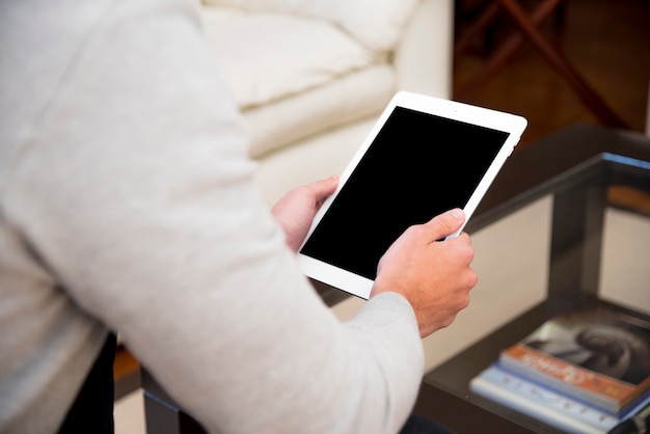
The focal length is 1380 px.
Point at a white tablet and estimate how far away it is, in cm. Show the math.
Position in the image: (406, 184)
Edges: (304, 271), (489, 109)
Size in pixels = sqrt((489 - 304)**2 + (271 - 109)**2) = 246 px
True size ~ 26.0 cm
Depth = focal length * true size / size in pixels = 1380 * 26.0 / 246 = 145.9 cm
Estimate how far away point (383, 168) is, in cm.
148.1
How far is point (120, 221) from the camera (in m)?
0.995
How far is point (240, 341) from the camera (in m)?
1.033
